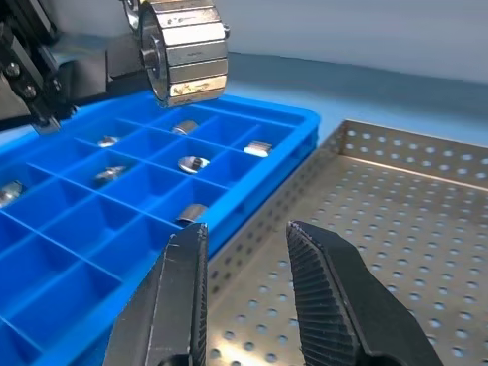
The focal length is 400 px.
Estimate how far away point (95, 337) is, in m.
0.193
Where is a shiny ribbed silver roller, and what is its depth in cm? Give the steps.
Position in the image: (183, 32)
Endpoints: (142, 55), (226, 49)
Size in the image = √((226 - 142)² + (55 - 49)²) = 84 px
Physical size ≈ 3.0 cm
Distance from the camera = focal length · physical size / size in the image = 400 · 3.0 / 84 = 14.3 cm
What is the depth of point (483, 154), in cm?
33.7
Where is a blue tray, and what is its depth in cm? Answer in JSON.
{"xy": [8, 295], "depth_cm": 28.4}
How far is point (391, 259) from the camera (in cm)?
29.1
